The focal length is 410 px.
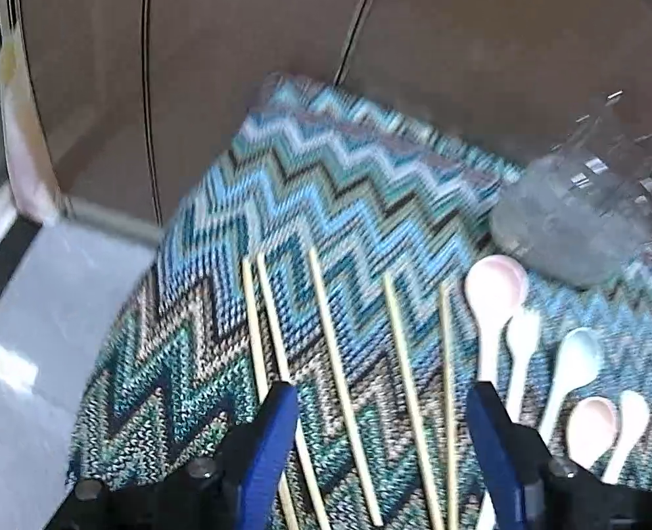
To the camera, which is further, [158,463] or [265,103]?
[265,103]

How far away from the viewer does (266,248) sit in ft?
0.957

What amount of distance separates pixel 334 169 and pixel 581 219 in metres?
0.218

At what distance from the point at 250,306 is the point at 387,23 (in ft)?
1.013

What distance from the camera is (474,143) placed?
44.5 centimetres

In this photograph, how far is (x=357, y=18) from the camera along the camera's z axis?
14.16 inches

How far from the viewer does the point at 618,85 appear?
12.54 inches

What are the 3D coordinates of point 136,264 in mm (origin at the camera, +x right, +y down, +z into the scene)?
(-404, -5, 790)

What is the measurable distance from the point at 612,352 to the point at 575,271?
91 millimetres

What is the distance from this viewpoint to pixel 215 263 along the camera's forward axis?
26.6 cm

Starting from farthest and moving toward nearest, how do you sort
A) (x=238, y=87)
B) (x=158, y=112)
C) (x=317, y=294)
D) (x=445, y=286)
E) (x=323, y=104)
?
1. (x=158, y=112)
2. (x=238, y=87)
3. (x=323, y=104)
4. (x=445, y=286)
5. (x=317, y=294)

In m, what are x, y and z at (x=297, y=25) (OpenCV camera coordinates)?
(-0.039, -0.257, 0.381)

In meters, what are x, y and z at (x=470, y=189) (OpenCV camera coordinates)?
(0.146, -0.079, 0.389)

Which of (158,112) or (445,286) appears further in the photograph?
(158,112)

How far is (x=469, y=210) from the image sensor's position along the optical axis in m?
0.369

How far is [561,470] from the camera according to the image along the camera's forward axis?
64 mm

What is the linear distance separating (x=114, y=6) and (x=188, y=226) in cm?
36.6

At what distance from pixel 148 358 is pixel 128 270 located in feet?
2.088

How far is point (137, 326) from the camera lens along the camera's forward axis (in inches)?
9.23

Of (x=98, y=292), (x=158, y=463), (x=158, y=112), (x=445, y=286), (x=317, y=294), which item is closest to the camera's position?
(x=158, y=463)

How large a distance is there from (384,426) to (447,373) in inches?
2.45

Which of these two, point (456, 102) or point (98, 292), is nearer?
point (456, 102)

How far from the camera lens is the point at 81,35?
42.0 cm
